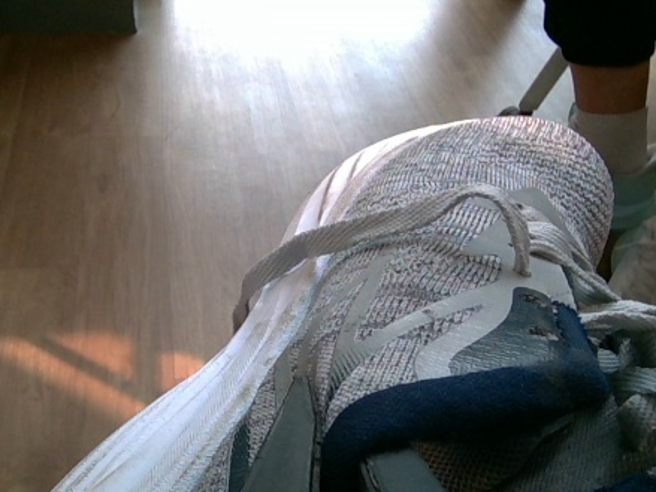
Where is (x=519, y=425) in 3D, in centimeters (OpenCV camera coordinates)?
(2.8, 2.6, 8.9)

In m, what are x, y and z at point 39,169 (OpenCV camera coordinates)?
(-0.423, -0.112, 0.844)

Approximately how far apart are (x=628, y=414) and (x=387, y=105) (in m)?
1.05

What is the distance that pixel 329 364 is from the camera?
0.10m

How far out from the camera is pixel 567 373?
92 millimetres

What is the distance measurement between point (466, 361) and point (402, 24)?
1.38m

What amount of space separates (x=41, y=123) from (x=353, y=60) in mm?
610

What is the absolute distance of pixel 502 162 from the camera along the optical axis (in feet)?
0.55

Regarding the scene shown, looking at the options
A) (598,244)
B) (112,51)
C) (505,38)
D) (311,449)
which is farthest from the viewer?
(505,38)

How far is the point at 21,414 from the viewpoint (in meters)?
0.59

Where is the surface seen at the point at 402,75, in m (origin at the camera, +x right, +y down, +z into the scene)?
(0.146, -0.337, 1.201)

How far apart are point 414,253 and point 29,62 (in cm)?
111.7

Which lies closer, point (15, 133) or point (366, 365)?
point (366, 365)

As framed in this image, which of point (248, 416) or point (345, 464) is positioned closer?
point (345, 464)

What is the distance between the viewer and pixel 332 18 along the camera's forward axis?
1.33m

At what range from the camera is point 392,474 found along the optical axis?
2.89 inches

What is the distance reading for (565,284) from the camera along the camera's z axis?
0.395 feet

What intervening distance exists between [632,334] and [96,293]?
2.254 feet

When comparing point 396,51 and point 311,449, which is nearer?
point 311,449

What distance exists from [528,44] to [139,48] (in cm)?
86.5

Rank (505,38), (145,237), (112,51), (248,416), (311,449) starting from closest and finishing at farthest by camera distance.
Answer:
(311,449) → (248,416) → (145,237) → (112,51) → (505,38)

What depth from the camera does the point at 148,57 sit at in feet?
3.62

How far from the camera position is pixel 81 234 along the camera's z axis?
2.537ft
